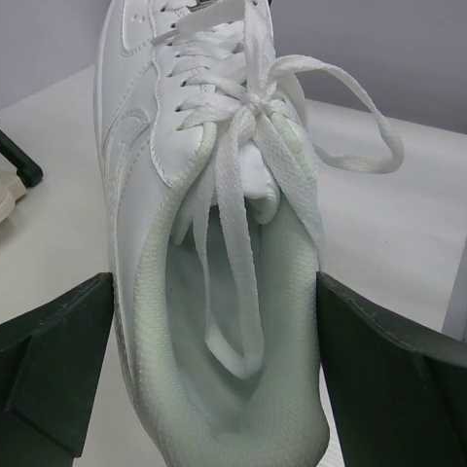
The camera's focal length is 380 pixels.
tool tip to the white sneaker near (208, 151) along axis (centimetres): 1.5
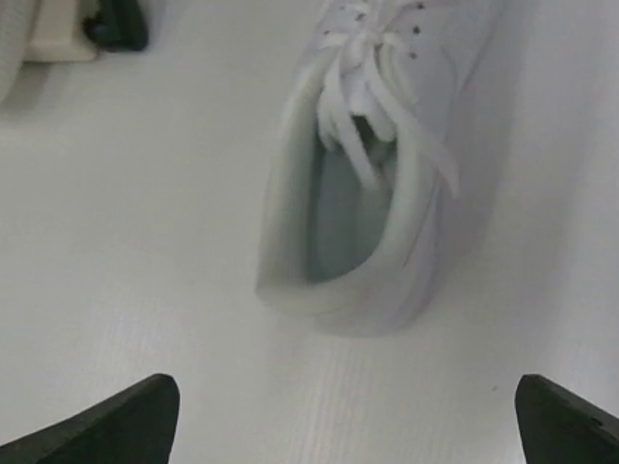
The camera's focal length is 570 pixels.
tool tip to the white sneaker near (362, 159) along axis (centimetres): 11.5
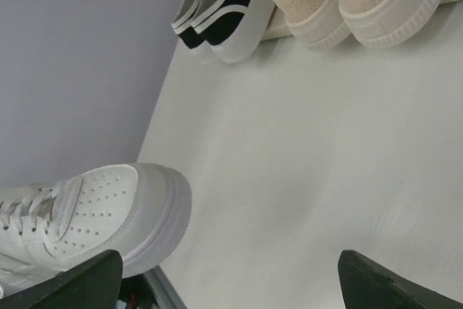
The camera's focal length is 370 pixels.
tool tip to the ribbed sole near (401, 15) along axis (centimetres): 22.2
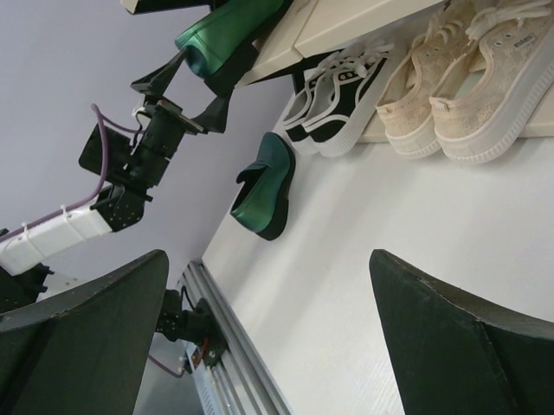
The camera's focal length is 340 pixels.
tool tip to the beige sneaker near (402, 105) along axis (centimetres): 27.8
